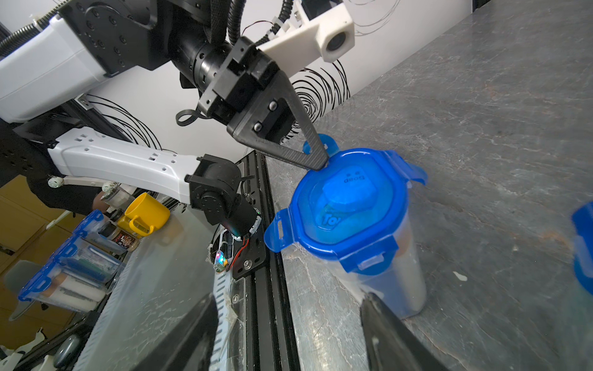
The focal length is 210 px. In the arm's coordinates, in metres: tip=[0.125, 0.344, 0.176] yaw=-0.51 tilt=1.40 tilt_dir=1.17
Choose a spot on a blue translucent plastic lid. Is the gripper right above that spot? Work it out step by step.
Blue translucent plastic lid: at (349, 205)
Where the gripper would land: below the image
Gap right in the image ~ 0.035 m
Gap up in the image ~ 0.056 m
Image right, in the arm's axes = (cos(yaw), sin(yaw)) = (cos(-0.51), sin(-0.51)) = (0.873, -0.488)
Image up, in the arm's axes = (-sin(yaw), cos(yaw)) = (0.488, 0.873)
Move = gap right * image right + gap up * image up = 0.035 * (0.873, -0.488) + 0.056 * (0.488, 0.873) = (0.058, 0.032) m
Goal = tip + move = (0.125, 0.344) + (0.058, 0.032) = (0.183, 0.376) m
Length of the move = sqrt(0.058**2 + 0.032**2) = 0.066 m
Lined up (within 0.02 m)? 0.066 >= 0.02, so no
